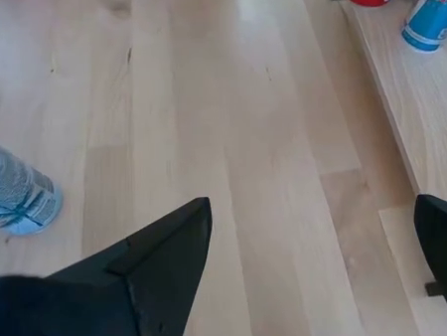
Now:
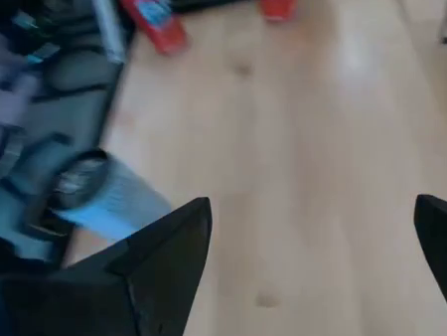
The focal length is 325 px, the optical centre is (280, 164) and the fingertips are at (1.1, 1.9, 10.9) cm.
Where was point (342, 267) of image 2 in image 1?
[227, 221]
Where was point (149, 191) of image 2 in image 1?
out of view
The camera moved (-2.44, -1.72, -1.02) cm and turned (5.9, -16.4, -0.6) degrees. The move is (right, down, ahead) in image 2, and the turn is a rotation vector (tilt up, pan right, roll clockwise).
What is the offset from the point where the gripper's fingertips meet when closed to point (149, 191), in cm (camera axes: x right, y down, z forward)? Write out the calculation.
Same point in image 1: out of view, so can't triangulate
Depth: about 27.7 cm
Right of the camera = (x - centre x) * depth / focal length = (149 - 280) * 27.7 / 325 = -11.2 cm
Down from the camera = (y - centre y) * depth / focal length = (191 - 164) * 27.7 / 325 = 2.3 cm
From the fingertips = (right, down, depth) - fingertips = (-11.2, 2.3, 27.7) - (1.1, 1.9, 10.9) = (-12.3, 0.4, 16.8) cm
Between the fingers? no
